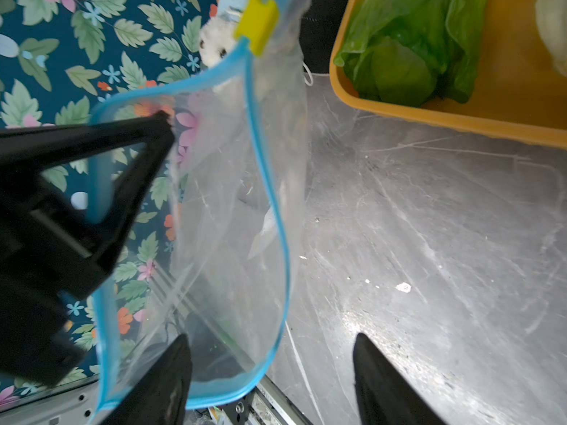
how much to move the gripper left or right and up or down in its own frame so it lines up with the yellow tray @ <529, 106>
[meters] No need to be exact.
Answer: 0.21 to the right; 0.07 up
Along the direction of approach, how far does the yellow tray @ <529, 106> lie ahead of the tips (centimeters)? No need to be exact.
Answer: 14
